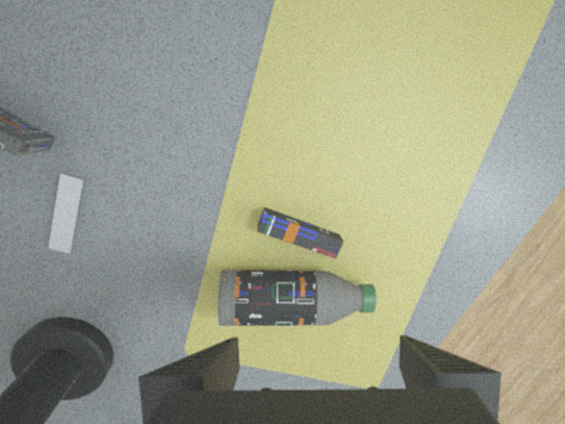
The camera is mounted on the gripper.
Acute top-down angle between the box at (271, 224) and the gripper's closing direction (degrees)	23
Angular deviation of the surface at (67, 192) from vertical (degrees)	90
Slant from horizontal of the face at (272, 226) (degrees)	0
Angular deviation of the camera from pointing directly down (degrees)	15
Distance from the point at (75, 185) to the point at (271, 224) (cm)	17.8
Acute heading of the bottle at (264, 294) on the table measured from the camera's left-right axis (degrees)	3
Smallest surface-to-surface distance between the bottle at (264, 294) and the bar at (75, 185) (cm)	14.0
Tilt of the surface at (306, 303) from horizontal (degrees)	17
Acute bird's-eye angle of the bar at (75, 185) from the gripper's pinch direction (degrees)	69
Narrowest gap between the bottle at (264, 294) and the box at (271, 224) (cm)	1.5
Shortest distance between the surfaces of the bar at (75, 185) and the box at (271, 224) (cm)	16.0
